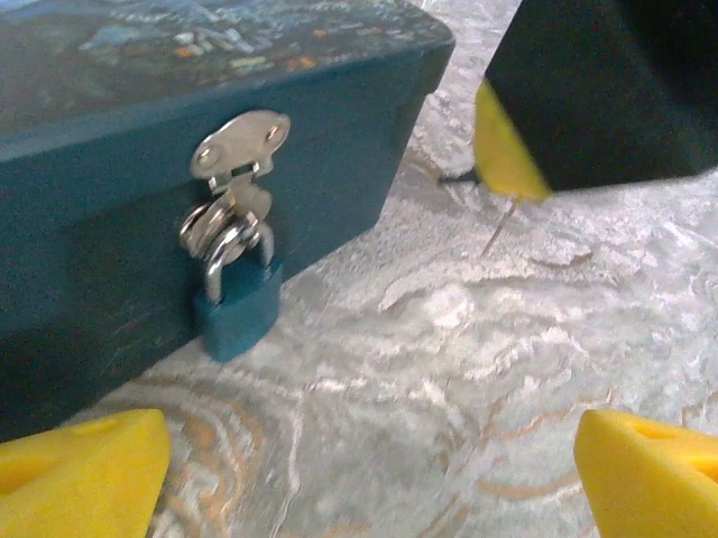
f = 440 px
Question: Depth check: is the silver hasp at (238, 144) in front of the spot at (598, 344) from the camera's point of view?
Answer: Yes

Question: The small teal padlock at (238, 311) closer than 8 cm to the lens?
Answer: No

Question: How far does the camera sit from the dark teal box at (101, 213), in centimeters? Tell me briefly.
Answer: The depth of the dark teal box at (101, 213) is 7 cm.

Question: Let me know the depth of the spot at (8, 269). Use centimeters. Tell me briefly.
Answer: Along the camera's viewing axis, the spot at (8, 269) is 7 cm out.

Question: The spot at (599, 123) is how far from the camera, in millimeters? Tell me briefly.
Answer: Along the camera's viewing axis, the spot at (599, 123) is 97 mm out.

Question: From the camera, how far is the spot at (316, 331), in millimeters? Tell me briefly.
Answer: Measured from the camera, the spot at (316, 331) is 137 mm away.

